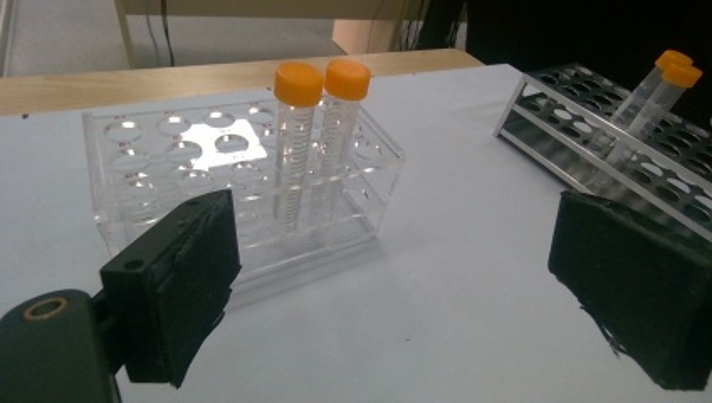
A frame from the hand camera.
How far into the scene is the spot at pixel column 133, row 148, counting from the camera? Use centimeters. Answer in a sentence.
From the viewpoint of this photo, the spot at pixel column 133, row 148 is 17.6 centimetres away.
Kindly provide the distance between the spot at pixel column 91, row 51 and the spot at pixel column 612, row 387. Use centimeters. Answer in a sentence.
Between the spot at pixel column 91, row 51 and the spot at pixel column 612, row 387, the distance is 213.6 centimetres.
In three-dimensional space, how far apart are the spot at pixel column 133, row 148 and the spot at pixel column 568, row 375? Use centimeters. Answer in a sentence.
The direct distance between the spot at pixel column 133, row 148 and the spot at pixel column 568, row 375 works out to 26.8 centimetres.
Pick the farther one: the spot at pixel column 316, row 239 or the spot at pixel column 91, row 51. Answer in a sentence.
Comparing how far the spot at pixel column 316, row 239 and the spot at pixel column 91, row 51 are from the camera, the farther is the spot at pixel column 91, row 51.
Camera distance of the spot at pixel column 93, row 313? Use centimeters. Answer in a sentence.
From where the picture was taken, the spot at pixel column 93, row 313 is about 6.0 centimetres away.
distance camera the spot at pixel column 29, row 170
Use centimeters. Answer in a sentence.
The camera is separated from the spot at pixel column 29, row 170 by 24.2 centimetres.
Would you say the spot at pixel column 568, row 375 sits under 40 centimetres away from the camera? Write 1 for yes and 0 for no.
1
